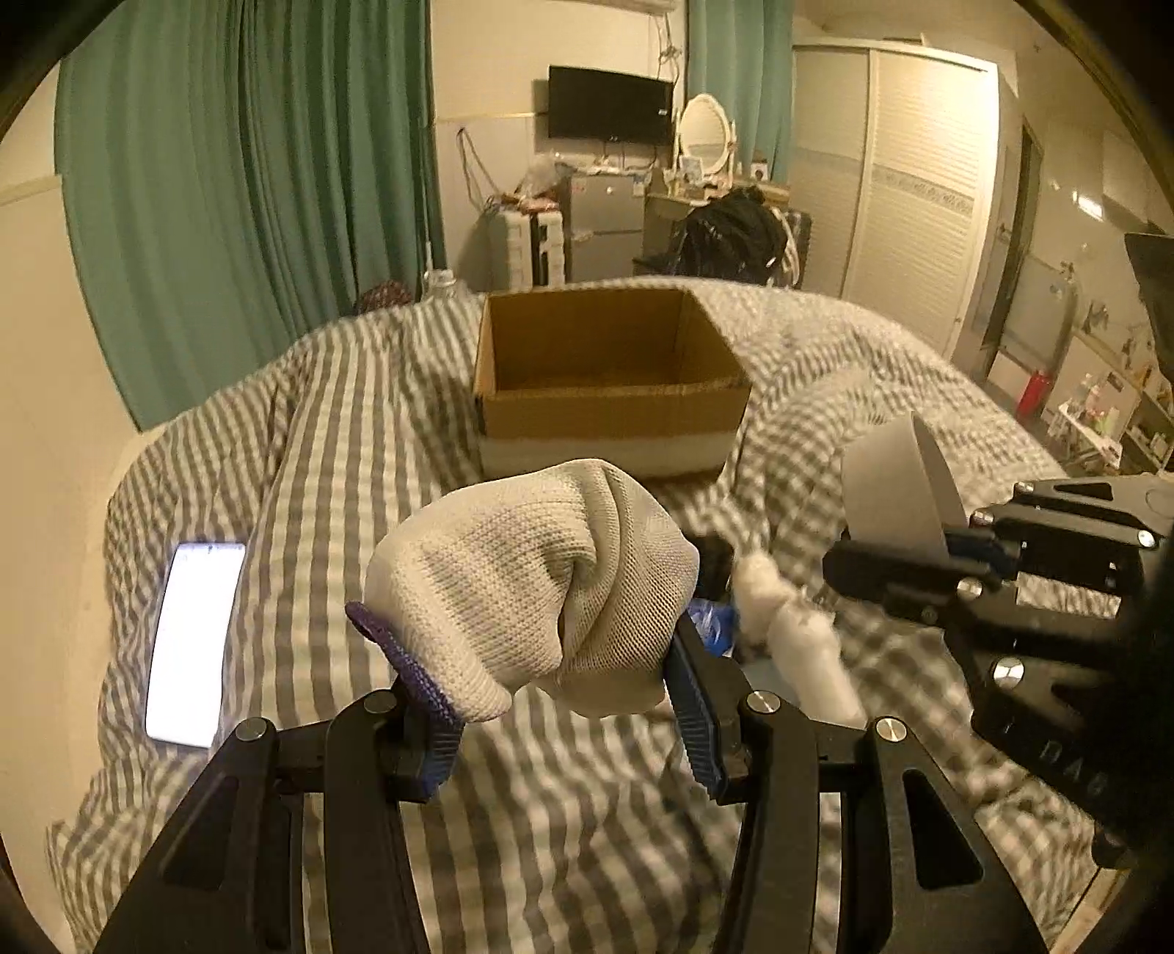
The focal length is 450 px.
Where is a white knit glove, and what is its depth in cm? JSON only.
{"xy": [560, 577], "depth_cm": 9.7}
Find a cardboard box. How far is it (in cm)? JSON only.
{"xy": [625, 398], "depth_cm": 32.0}
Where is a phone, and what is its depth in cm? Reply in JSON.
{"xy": [205, 571], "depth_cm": 25.8}
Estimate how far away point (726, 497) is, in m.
0.396
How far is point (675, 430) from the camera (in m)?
0.349
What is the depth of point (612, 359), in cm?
49.9
